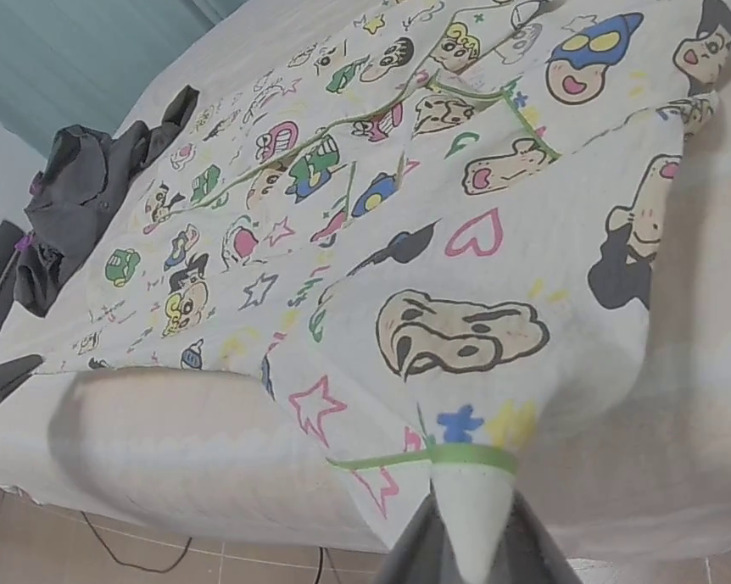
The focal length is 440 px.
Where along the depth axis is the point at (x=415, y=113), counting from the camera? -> 26.0 centimetres
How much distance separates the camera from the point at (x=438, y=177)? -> 20.8 centimetres
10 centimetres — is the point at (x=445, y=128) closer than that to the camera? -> No
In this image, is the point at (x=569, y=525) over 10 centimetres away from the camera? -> Yes
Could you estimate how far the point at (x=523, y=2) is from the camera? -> 25.7 centimetres
